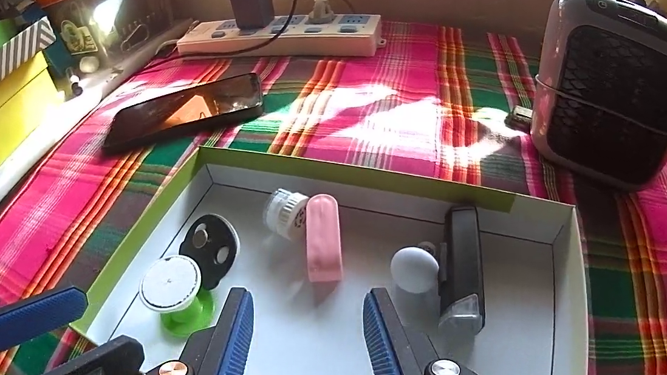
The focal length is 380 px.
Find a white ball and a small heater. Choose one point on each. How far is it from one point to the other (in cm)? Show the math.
White ball: pixel (413, 267), depth: about 18.0 cm
Small heater: pixel (585, 103), depth: about 18.6 cm
Difference in the image plane: about 16.1 cm
Depth difference = 18.6 - 18.0 = 0.6 cm
Distance = sqrt(difference in the image plane^2 + depth difference^2) = sqrt(16.1^2 + 0.6^2) = 16.1 cm
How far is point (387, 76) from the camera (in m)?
0.352
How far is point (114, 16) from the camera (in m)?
0.470
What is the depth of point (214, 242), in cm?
20.6
